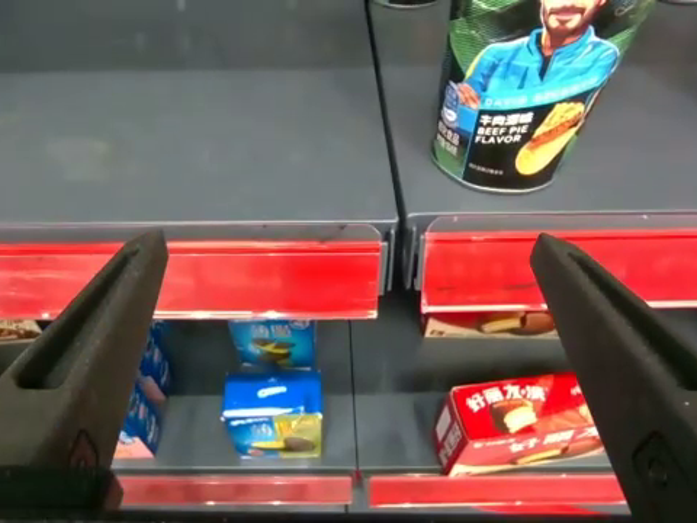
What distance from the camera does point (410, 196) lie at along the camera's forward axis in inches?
9.40

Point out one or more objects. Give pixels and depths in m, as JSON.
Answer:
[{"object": "green can", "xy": [532, 87], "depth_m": 0.200}]

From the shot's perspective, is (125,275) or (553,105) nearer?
(125,275)

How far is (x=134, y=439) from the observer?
0.493m

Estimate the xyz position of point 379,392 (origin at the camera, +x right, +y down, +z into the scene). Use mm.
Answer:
(38, 165, 597)

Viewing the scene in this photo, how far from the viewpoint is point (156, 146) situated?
25.8cm

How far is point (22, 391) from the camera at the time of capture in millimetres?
70

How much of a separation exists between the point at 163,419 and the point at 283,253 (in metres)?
0.435

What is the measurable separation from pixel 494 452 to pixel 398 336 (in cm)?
19.6

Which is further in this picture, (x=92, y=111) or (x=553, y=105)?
(x=92, y=111)

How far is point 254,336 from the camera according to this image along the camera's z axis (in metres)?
0.548

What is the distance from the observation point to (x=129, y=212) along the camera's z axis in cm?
22.7

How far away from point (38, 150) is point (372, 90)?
0.196 m

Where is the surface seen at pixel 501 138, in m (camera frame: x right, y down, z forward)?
(0.069, -0.055, 0.218)

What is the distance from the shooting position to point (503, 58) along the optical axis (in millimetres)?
194

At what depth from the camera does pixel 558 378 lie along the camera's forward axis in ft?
1.656

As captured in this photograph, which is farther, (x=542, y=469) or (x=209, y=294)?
(x=542, y=469)

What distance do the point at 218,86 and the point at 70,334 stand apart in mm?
246
